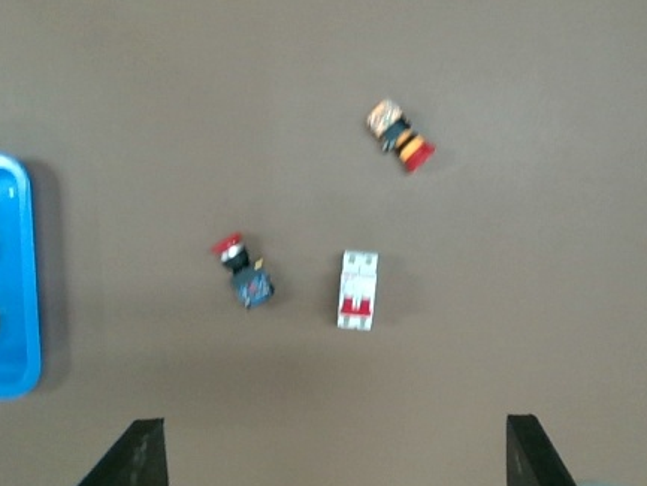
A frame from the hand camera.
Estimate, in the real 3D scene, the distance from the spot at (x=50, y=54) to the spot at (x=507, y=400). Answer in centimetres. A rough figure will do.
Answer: 64
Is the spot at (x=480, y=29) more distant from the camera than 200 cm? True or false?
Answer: false
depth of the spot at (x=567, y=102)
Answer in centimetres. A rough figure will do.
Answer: 61
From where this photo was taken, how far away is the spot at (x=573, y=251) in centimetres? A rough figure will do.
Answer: 63
